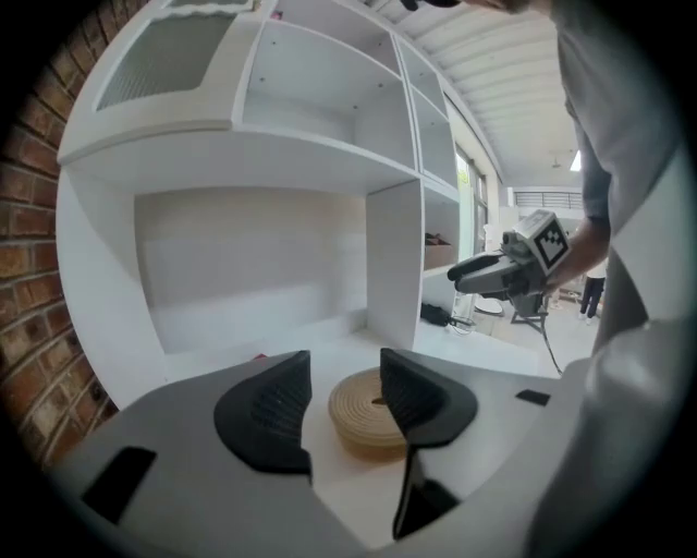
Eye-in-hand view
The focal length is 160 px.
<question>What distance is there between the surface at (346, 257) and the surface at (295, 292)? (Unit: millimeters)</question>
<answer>It comes to 248 mm.</answer>
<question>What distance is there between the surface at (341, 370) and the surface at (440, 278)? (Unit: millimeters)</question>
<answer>It comes to 508 mm.</answer>
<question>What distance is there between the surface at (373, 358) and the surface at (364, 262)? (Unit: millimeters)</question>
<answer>It comes to 407 mm.</answer>
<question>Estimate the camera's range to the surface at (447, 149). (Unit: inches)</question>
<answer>Somewhere near 19 in.</answer>
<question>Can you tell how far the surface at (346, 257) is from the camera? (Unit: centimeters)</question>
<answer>67 cm.</answer>
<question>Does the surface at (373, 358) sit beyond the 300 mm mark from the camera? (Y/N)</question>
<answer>Y</answer>
